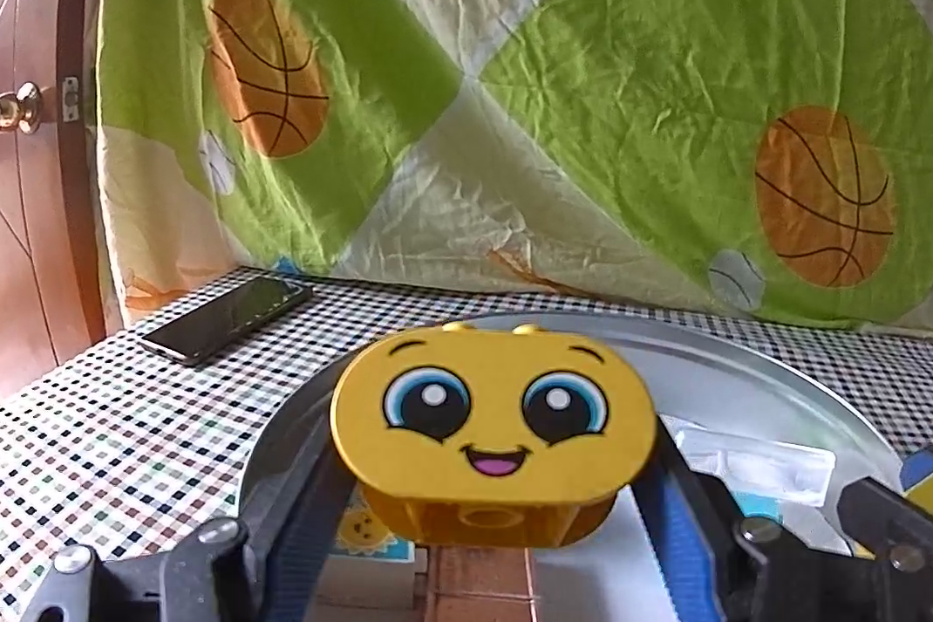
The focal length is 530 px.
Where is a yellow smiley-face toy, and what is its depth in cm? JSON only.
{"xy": [473, 439], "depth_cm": 9.4}
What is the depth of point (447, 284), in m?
0.492
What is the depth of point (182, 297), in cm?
46.1
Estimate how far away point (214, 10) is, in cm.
40.4
